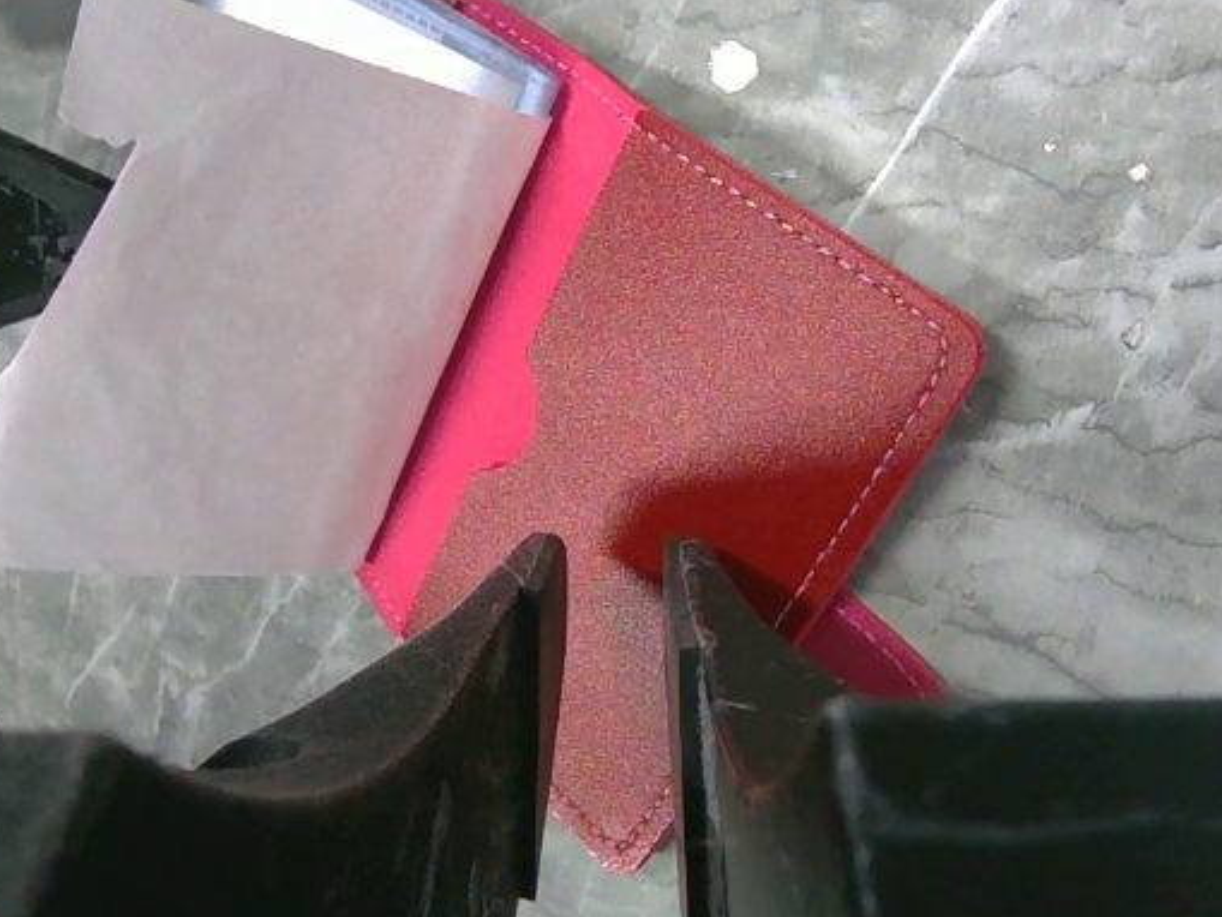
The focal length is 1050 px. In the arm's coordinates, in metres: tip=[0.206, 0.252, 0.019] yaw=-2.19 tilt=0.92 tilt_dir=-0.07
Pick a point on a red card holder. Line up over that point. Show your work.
Red card holder: at (709, 378)
Going straight down, the gripper lands at: (651, 552)
Offset right in the picture ≈ 0.010 m
Offset up in the picture ≈ 0.027 m
Picture right, in the arm's axes = (cos(yaw), sin(yaw)) = (cos(-2.19), sin(-2.19)) = (-0.580, -0.814)
Picture up, in the arm's axes = (-sin(yaw), cos(yaw)) = (0.814, -0.580)
Move = offset right × picture right + offset up × picture up = 0.010 × (-0.580, -0.814) + 0.027 × (0.814, -0.580) = (0.016, -0.024) m
Target = tip + move = (0.206, 0.252) + (0.016, -0.024) = (0.222, 0.228) m
Length of the move = √(0.016² + (-0.024)²) = 0.029 m
Already lined up (within 0.02 m)? 0.029 ≥ 0.02, so no
